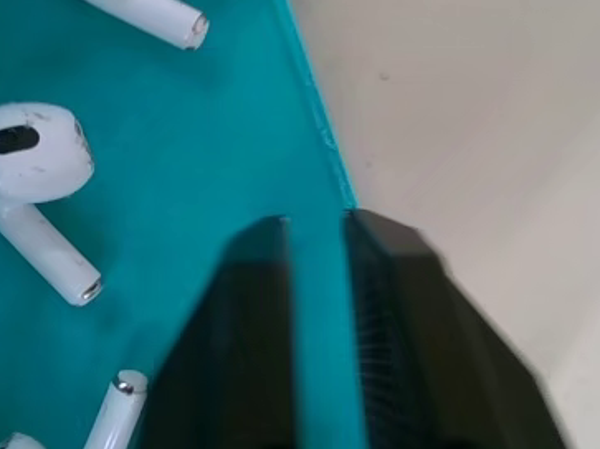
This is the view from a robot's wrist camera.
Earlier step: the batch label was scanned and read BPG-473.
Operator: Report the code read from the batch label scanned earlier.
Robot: BPG-473
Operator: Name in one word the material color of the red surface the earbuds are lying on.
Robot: Teal
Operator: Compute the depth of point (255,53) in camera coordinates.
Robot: 5.6in
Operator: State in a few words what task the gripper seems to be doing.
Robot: Possibly picking up earbuds
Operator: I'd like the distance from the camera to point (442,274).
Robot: 3.1in
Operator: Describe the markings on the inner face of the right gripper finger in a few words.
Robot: Fine parallel ridges
